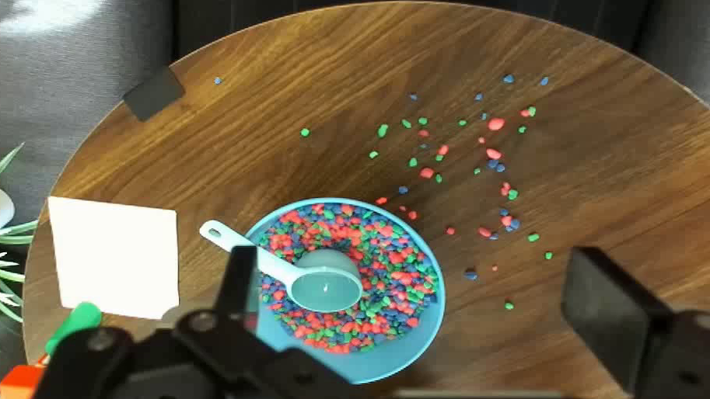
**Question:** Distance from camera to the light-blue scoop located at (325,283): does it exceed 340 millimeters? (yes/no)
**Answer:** yes

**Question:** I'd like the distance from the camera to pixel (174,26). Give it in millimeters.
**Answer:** The camera is 1399 millimeters from pixel (174,26).

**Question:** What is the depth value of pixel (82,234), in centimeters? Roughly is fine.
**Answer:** Roughly 53 centimeters from the viewpoint.

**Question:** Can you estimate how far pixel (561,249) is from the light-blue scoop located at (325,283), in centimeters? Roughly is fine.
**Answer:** Just about 21 centimeters.

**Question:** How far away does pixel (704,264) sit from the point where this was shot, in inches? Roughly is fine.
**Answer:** Pixel (704,264) sits about 20 inches away.

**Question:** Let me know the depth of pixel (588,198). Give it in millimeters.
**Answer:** It's about 487 millimeters away.

